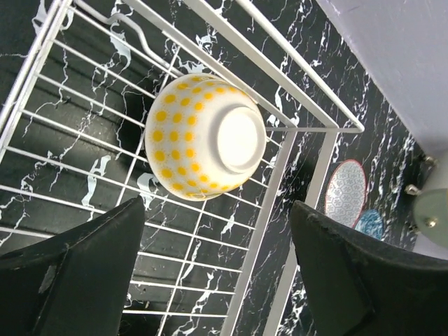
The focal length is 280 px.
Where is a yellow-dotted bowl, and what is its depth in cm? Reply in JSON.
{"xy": [206, 134], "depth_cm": 20.9}
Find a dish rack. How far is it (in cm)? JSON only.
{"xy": [61, 12], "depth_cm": 18.3}
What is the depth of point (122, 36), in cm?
25.4
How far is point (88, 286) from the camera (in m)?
0.087
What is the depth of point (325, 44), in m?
0.435
